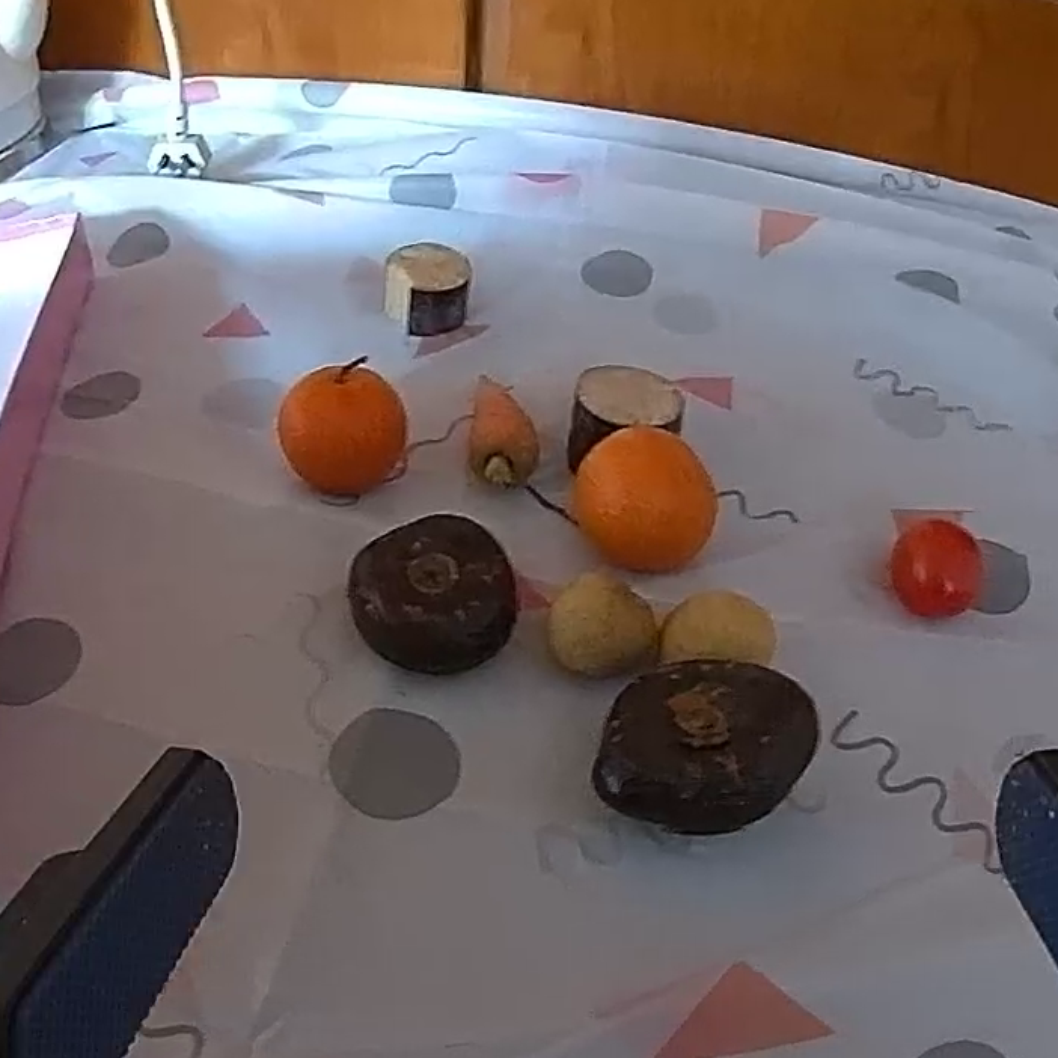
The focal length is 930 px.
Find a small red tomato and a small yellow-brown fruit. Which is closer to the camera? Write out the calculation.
Small red tomato: pixel (932, 567), depth ≈ 25.4 cm
Small yellow-brown fruit: pixel (713, 621), depth ≈ 22.6 cm
Compare the depths: 22.6 < 25.4
Answer: small yellow-brown fruit
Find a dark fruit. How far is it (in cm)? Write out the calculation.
Position in the image: (428, 587)
Endpoints: (358, 628), (512, 567)
Size in pixels = √((512 - 358)² + (628 - 567)²) = 166 px
True size ≈ 4.1 cm
Depth = focal length × true size / size in pixels = 930 × 4.1 / 166 = 23.0 cm
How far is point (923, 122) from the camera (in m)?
0.476
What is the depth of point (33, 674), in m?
0.202
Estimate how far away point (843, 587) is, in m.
0.268
